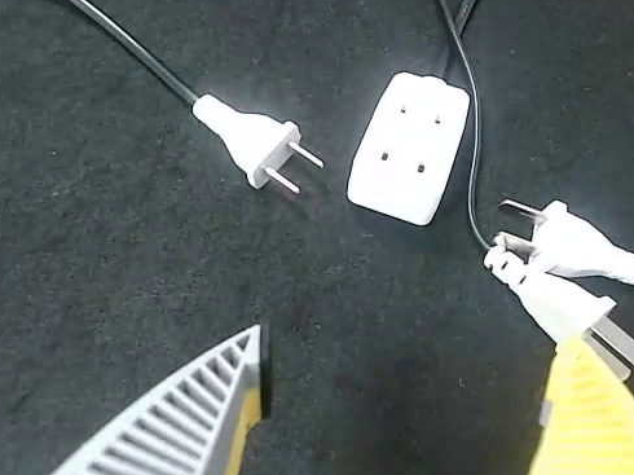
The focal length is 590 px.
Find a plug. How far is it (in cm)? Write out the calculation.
Location: (262, 144)
Opposite edges: (232, 159), (278, 122)
Apparent size = √((278 - 232)² + (159 - 122)²) = 59 px
Actual size ≈ 2.0 cm
Distance from the camera = focal length × actual size / apparent size = 590 × 2.0 / 59 = 20.0 cm
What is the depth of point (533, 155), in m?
0.21
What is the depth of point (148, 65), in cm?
22.4
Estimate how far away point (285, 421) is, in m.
0.18
